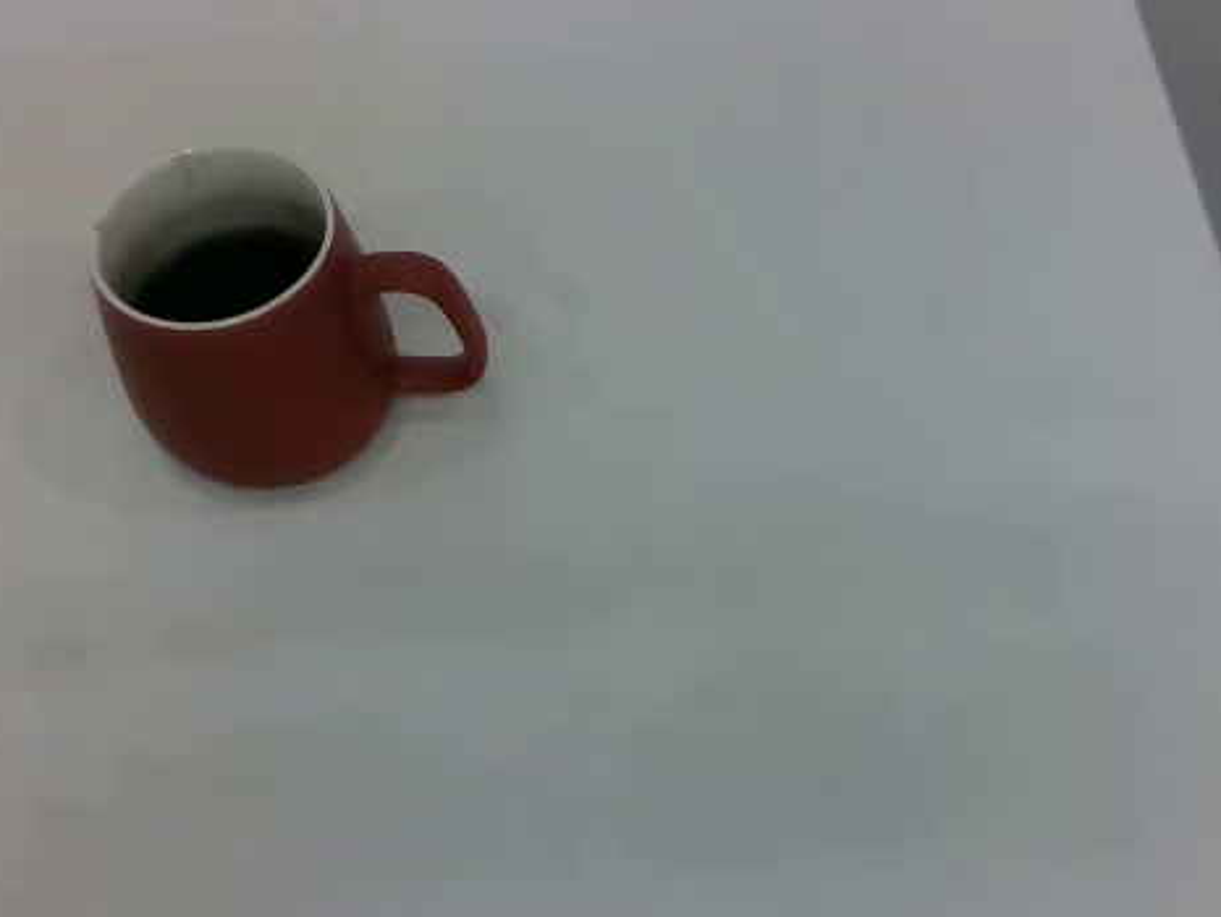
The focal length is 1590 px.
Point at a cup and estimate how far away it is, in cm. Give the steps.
Pixel: (265, 394)
Edge pixels: (180, 155), (359, 448)
Size in pixels = √((359 − 180)² + (448 − 155)²) = 343 px
True size ≈ 11.8 cm
Distance = focal length × true size ÷ size in pixels = 1590 × 11.8 ÷ 343 = 54.7 cm
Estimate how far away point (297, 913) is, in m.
0.495
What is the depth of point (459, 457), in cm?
57.9
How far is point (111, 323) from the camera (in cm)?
52.7
